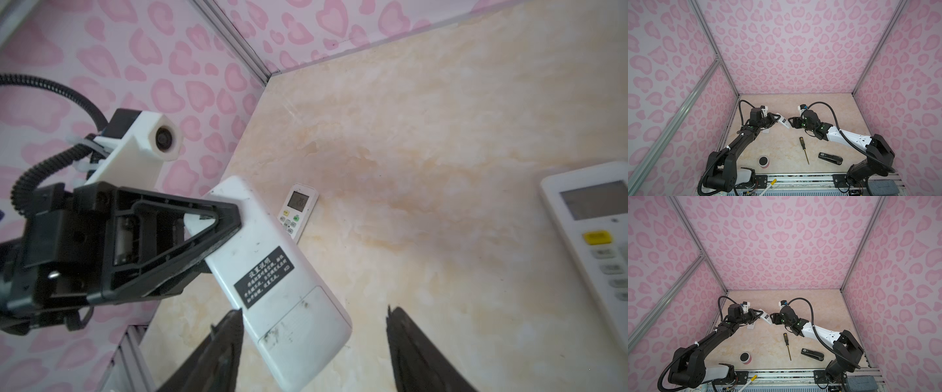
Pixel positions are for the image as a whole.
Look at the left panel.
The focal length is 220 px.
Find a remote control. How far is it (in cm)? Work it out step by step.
Pixel: (272, 259)
Opposite edges: (214, 188), (324, 367)
Apparent size = √((324 - 214)² + (367 - 188)²) = 210 px
Actual size ≈ 13.1 cm
Distance = focal length × actual size / apparent size = 220 × 13.1 / 210 = 13.7 cm
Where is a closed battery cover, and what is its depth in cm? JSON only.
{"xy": [307, 325], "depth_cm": 13.2}
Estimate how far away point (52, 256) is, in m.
0.113
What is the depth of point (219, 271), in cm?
14.4
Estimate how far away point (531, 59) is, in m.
0.263
